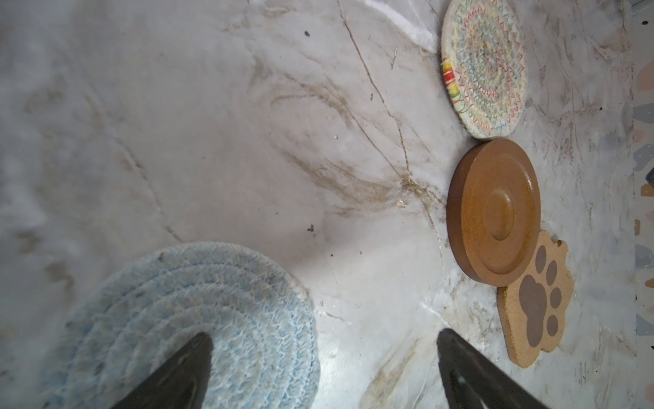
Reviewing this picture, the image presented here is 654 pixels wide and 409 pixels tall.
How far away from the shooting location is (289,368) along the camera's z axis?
0.113m

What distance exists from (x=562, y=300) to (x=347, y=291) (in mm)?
263

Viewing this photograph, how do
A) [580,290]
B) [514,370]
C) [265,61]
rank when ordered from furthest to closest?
[580,290], [514,370], [265,61]

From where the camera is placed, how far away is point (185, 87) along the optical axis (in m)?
0.098

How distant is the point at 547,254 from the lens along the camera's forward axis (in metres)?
0.224

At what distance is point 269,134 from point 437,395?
7.93 inches

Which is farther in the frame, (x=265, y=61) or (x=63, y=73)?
(x=265, y=61)

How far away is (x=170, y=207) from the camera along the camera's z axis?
96 millimetres

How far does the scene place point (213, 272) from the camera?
9.9 cm

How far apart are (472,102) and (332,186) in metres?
0.131

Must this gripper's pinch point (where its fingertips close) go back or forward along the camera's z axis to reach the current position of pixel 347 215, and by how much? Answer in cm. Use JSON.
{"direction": "forward", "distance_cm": 3.9}

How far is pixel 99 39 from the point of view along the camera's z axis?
8.6 centimetres

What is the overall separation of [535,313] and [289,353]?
242 mm

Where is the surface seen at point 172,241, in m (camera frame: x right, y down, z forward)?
(-0.064, 0.010, 0.097)

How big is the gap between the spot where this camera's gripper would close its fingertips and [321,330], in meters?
0.034

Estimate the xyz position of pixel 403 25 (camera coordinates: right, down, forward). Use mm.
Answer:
(53, -115, 149)

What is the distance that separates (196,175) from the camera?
100 millimetres

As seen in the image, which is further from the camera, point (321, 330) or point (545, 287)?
point (545, 287)

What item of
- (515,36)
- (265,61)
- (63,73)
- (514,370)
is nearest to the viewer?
(63,73)

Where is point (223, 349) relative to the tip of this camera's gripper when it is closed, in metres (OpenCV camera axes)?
(-0.043, 0.004, 0.007)

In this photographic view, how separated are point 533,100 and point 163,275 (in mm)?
323

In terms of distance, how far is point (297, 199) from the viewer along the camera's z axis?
0.120 meters

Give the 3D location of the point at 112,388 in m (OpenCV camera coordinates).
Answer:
(-0.078, 0.060, 0.085)

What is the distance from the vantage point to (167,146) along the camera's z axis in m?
0.095

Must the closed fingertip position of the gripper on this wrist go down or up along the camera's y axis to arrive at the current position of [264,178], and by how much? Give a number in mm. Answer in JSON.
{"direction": "up", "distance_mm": 68}

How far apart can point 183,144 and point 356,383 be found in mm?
151
